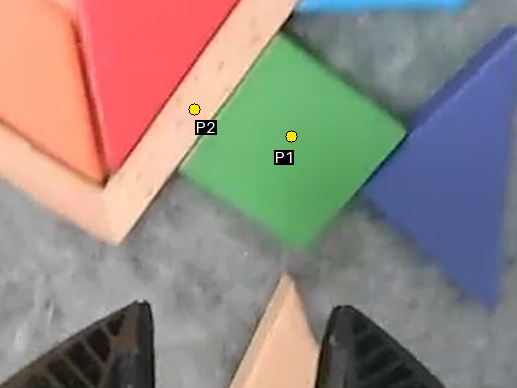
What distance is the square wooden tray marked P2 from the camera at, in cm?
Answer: About 16.5 centimetres
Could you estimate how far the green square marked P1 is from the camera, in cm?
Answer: About 17.0 centimetres
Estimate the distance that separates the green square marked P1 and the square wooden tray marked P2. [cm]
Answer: About 2.2 centimetres
